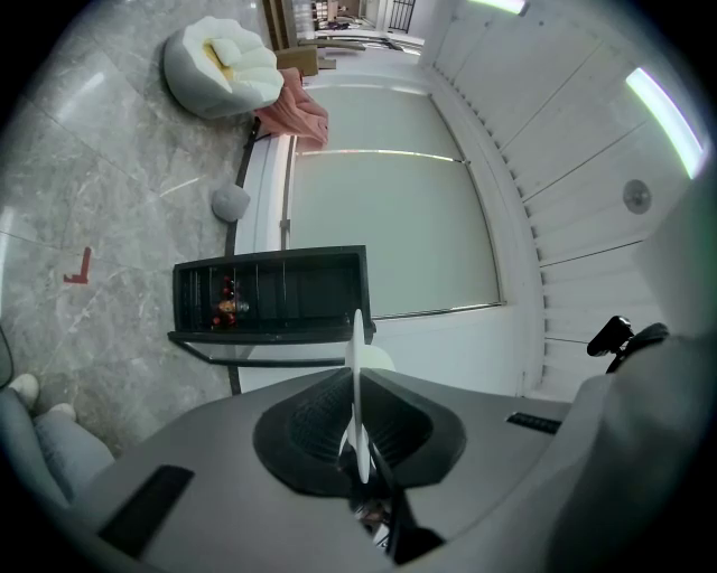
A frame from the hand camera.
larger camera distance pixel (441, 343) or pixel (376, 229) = Pixel (376, 229).
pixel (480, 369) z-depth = 1076 millimetres.
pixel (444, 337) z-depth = 1079 millimetres.
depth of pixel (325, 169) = 1409 millimetres.
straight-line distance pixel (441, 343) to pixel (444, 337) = 42 millimetres.
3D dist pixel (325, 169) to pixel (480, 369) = 2197 millimetres.
